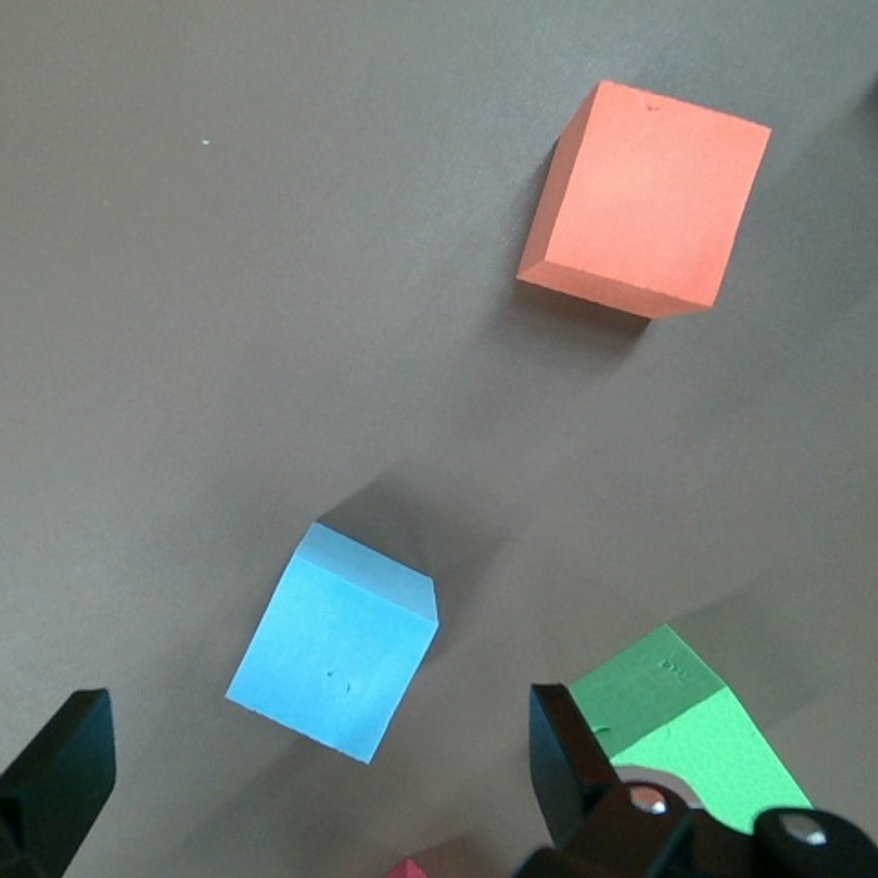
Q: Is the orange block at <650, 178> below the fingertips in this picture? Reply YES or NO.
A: NO
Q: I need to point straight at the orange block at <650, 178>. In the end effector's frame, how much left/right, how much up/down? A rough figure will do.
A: Right by 11 centimeters, up by 14 centimeters
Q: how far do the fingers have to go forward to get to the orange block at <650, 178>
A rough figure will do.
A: ~9 centimeters
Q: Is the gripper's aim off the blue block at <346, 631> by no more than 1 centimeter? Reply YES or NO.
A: NO
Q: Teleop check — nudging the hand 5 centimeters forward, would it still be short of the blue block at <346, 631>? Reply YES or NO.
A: YES
